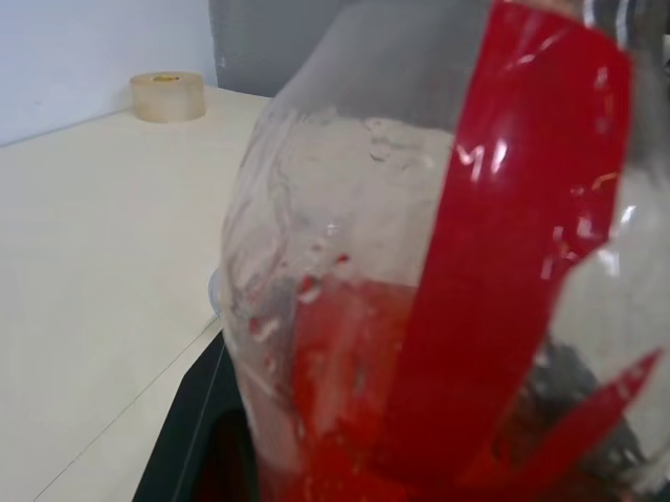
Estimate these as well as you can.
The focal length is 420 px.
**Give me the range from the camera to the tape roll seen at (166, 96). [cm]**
58.8 cm

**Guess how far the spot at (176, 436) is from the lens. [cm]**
6.0 cm

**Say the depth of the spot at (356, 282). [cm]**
7.3 cm

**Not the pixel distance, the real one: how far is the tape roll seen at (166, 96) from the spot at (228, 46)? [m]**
0.247 m

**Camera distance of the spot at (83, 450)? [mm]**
189 mm

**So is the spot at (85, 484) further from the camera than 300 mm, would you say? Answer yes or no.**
No

